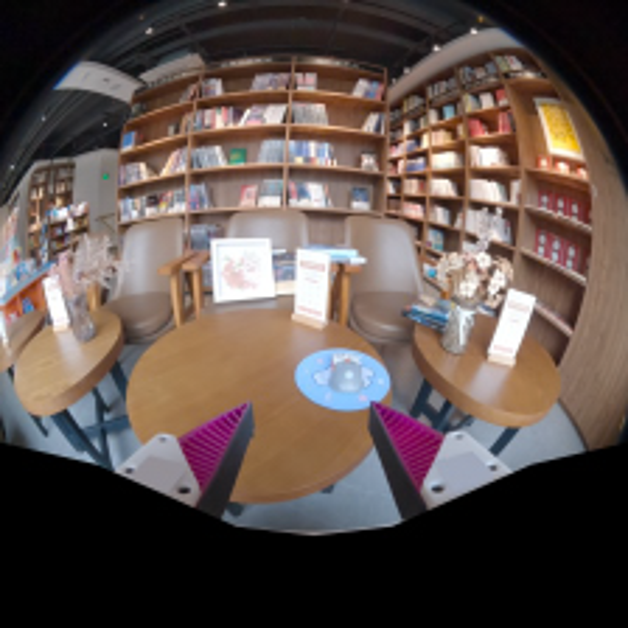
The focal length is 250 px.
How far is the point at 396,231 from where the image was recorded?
4.389ft

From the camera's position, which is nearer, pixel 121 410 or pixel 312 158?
pixel 121 410

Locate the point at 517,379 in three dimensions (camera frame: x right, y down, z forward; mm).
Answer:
(566, 187, 481)

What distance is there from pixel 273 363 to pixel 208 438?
451 mm

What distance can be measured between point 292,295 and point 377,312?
39.9 cm

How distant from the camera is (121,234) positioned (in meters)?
1.855

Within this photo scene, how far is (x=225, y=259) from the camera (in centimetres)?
104.5

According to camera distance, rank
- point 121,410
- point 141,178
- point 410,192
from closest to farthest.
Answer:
point 121,410
point 141,178
point 410,192

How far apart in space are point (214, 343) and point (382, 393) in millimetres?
426

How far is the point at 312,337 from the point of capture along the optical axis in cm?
65.9

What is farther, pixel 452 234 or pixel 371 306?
pixel 452 234

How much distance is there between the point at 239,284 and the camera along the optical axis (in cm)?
107.3

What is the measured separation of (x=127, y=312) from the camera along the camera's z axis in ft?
2.952

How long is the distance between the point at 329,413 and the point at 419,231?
369.8cm

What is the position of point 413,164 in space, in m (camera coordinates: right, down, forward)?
(1.499, -2.248, 2.978)

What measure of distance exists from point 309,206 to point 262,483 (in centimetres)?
206.5

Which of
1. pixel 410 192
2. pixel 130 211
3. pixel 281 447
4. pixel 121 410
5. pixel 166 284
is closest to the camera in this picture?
pixel 281 447

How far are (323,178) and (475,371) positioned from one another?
2129 mm

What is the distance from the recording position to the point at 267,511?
2.024 ft

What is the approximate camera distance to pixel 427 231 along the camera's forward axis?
9.834 ft

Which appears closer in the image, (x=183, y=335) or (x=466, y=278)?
(x=466, y=278)

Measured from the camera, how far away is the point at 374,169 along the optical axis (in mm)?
1900

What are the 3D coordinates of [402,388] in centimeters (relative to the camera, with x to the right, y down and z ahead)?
(50.8, 43.4, 130.7)
